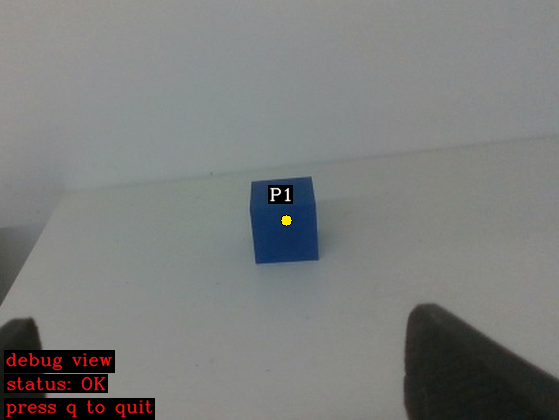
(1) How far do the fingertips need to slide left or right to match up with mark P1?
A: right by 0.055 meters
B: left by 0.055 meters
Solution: A: right by 0.055 meters
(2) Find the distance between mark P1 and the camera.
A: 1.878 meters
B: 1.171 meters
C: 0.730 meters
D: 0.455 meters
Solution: D: 0.455 meters
